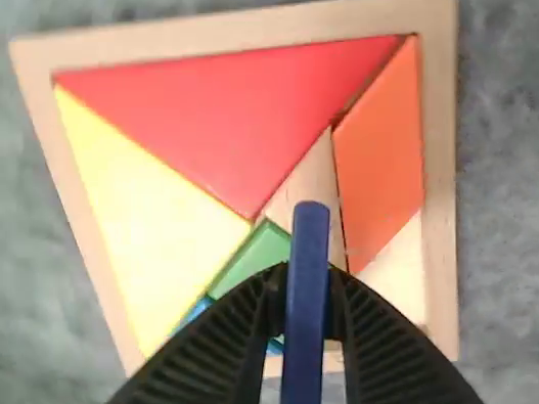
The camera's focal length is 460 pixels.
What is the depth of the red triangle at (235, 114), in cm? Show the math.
True size ≈ 4.9 cm
Edges: (228, 54), (247, 217)
Size in the image = sqrt((247 - 228)^2 + (217 - 54)^2) = 164 px
Distance from the camera = focal length * true size / size in the image = 460 * 4.9 / 164 = 13.7 cm
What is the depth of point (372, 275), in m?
0.161
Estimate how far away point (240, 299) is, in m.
0.110
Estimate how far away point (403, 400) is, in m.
0.083
